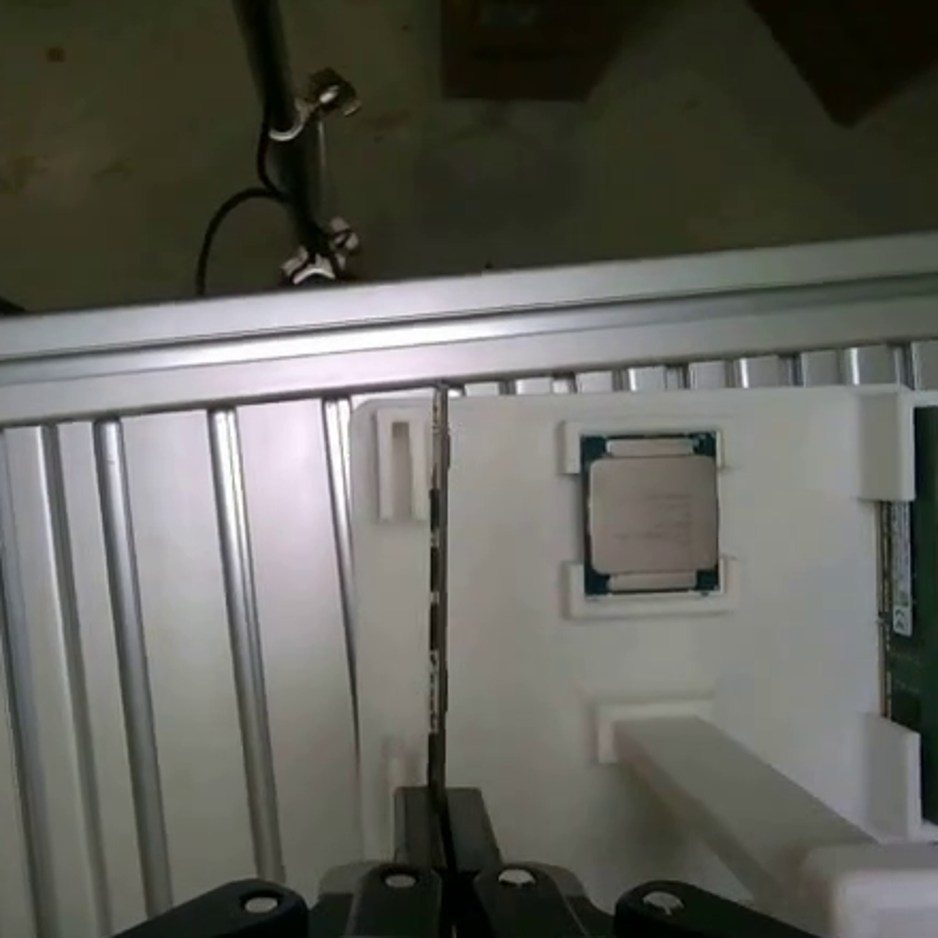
- Need depth of the white holder from the camera. I need it in centimetres. Tell me briefly.
- Maybe 28.5 centimeters.
- Does a 5.9 centimeters opening suffice to grasp the processor chip across its width?
- yes
- how far away is the ribbed worktop from the camera in this shot
I need it in centimetres. Answer in a sentence.
- That's 28.8 centimeters.
- What's the 3D distance the white holder at pixel (764, 685) to the processor chip at pixel (651, 514) (centimetres)? Tell me briefly.
- About 7.4 centimeters apart.
